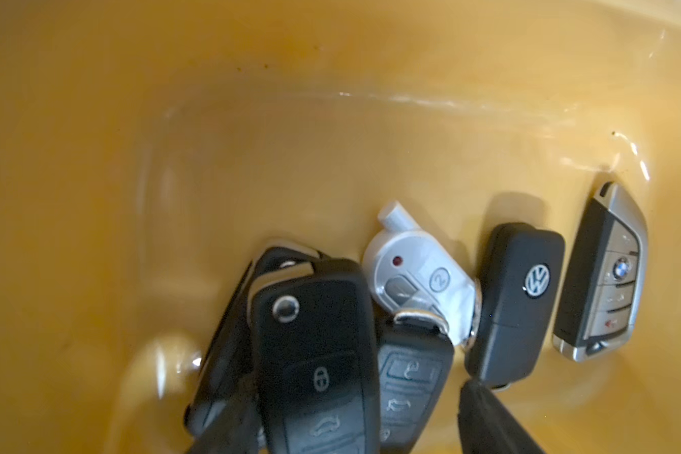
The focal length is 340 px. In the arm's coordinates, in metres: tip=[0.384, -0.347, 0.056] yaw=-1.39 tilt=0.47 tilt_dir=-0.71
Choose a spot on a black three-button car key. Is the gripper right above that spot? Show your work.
Black three-button car key: at (318, 375)
Where the gripper would land: (355, 409)
Offset right in the picture ~ -0.011 m
Offset up in the picture ~ 0.013 m
Picture right, in the arm's axes = (cos(yaw), sin(yaw)) = (cos(-1.39), sin(-1.39)) = (0.180, -0.984)
Picture up, in the arm's axes = (-sin(yaw), cos(yaw)) = (0.984, 0.180)
Move = offset right * picture right + offset up * picture up = -0.011 * (0.180, -0.984) + 0.013 * (0.984, 0.180) = (0.011, 0.013) m
New position = tip + move = (0.384, -0.347) + (0.011, 0.013) = (0.395, -0.334) m
Length of the move = sqrt(0.011**2 + 0.013**2) = 0.017 m
Lined up (within 0.02 m)? 0.017 < 0.02, so yes
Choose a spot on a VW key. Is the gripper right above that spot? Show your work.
VW key: at (519, 301)
Where the gripper would land: (355, 409)
Offset right in the picture ~ 0.071 m
Offset up in the picture ~ 0.014 m
Picture right, in the arm's axes = (cos(yaw), sin(yaw)) = (cos(-1.39), sin(-1.39)) = (0.180, -0.984)
Picture up, in the arm's axes = (-sin(yaw), cos(yaw)) = (0.984, 0.180)
Move = offset right * picture right + offset up * picture up = 0.071 * (0.180, -0.984) + 0.014 * (0.984, 0.180) = (0.027, -0.067) m
New position = tip + move = (0.384, -0.347) + (0.027, -0.067) = (0.411, -0.414) m
Length of the move = sqrt(0.027**2 + (-0.067)**2) = 0.072 m
Lined up (within 0.02 m)? 0.072 >= 0.02, so no
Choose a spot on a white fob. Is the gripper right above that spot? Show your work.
White fob: at (414, 275)
Where the gripper would land: (355, 409)
Offset right in the picture ~ 0.027 m
Offset up in the picture ~ 0.029 m
Picture right, in the arm's axes = (cos(yaw), sin(yaw)) = (cos(-1.39), sin(-1.39)) = (0.180, -0.984)
Picture up, in the arm's axes = (-sin(yaw), cos(yaw)) = (0.984, 0.180)
Move = offset right * picture right + offset up * picture up = 0.027 * (0.180, -0.984) + 0.029 * (0.984, 0.180) = (0.033, -0.021) m
New position = tip + move = (0.384, -0.347) + (0.033, -0.021) = (0.417, -0.368) m
Length of the move = sqrt(0.033**2 + (-0.021)**2) = 0.039 m
Lined up (within 0.02 m)? 0.039 >= 0.02, so no
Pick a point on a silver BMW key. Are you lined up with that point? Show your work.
Silver BMW key: at (605, 280)
Where the gripper would land: (355, 409)
Offset right in the picture ~ 0.123 m
Offset up in the picture ~ 0.014 m
Picture right, in the arm's axes = (cos(yaw), sin(yaw)) = (cos(-1.39), sin(-1.39)) = (0.180, -0.984)
Picture up, in the arm's axes = (-sin(yaw), cos(yaw)) = (0.984, 0.180)
Move = offset right * picture right + offset up * picture up = 0.123 * (0.180, -0.984) + 0.014 * (0.984, 0.180) = (0.036, -0.119) m
New position = tip + move = (0.384, -0.347) + (0.036, -0.119) = (0.420, -0.466) m
Length of the move = sqrt(0.036**2 + (-0.119)**2) = 0.124 m
Lined up (within 0.02 m)? 0.124 >= 0.02, so no
